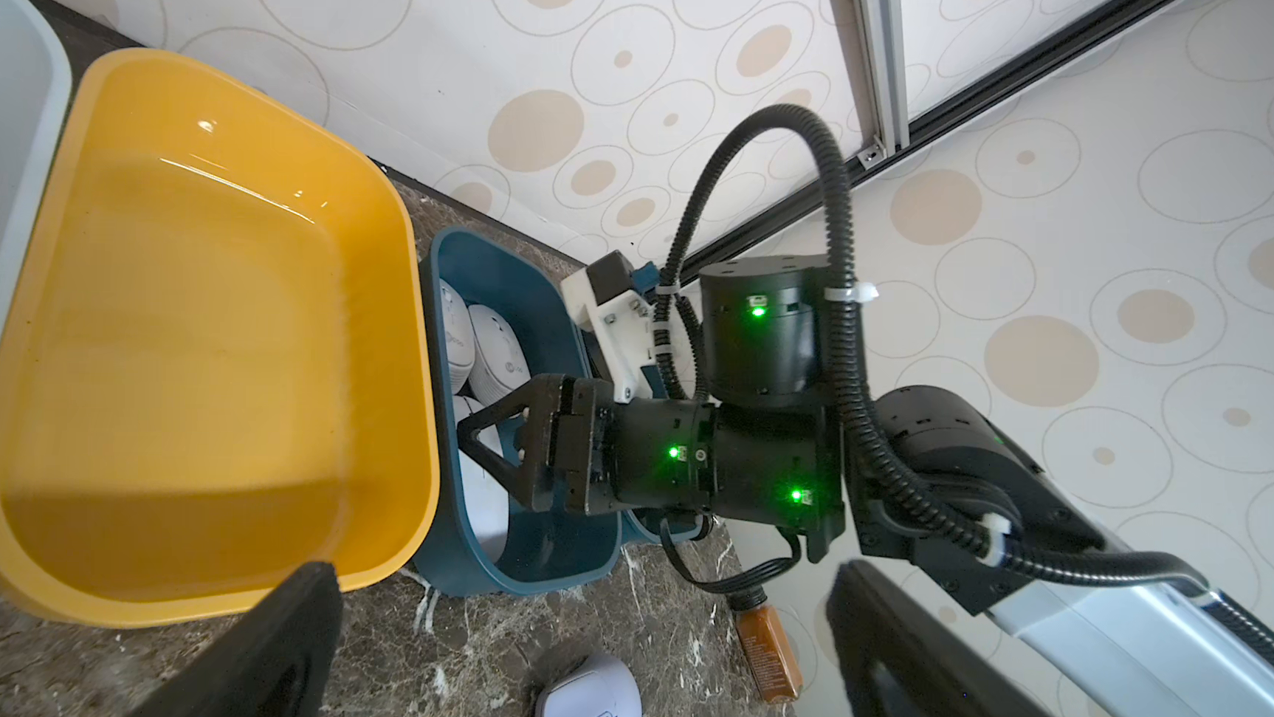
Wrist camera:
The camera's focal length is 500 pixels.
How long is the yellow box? around 24.7 cm
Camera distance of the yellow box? around 23.7 cm
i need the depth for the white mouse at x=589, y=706 around 32.1 cm
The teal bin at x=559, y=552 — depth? around 37.7 cm
